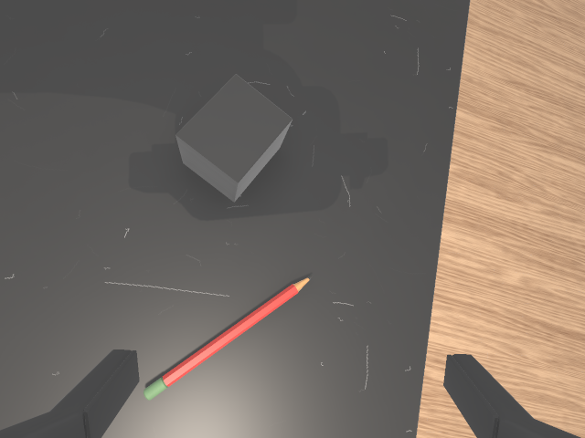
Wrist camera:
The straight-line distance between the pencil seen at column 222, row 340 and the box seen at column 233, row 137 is 15.1 centimetres.
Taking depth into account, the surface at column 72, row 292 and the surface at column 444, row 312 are 120.8 centimetres apart.
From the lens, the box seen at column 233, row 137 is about 23.1 centimetres away.
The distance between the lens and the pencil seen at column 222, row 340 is 24.5 centimetres.
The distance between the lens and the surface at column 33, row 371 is 22.2 centimetres.
